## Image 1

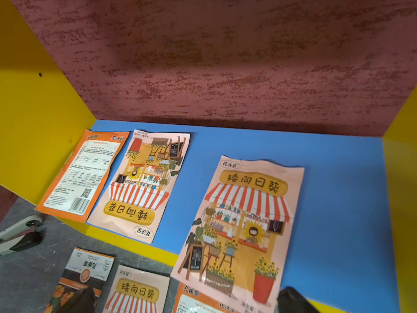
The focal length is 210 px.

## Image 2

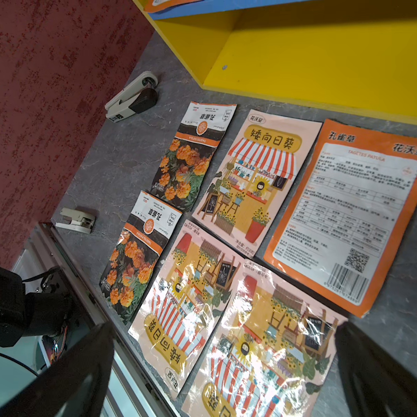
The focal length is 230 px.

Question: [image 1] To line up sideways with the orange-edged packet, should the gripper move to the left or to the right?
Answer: Left.

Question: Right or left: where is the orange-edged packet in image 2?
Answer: Right.

